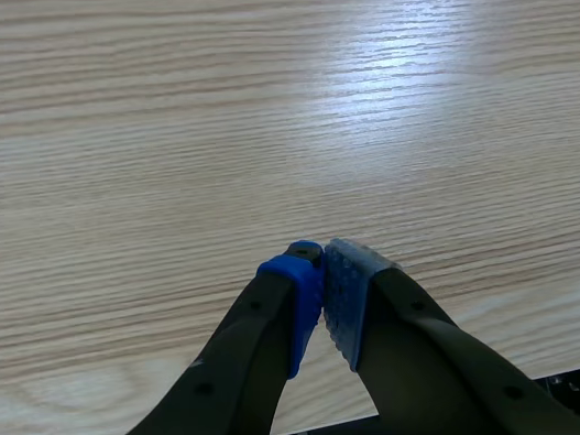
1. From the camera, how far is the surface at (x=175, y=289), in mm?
152 mm
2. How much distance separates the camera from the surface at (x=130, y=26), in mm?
165 mm
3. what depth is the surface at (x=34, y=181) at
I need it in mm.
152 mm
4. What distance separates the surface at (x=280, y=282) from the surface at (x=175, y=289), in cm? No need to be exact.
6 cm
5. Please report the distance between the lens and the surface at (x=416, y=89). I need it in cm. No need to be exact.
17 cm
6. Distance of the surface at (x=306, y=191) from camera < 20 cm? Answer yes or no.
yes
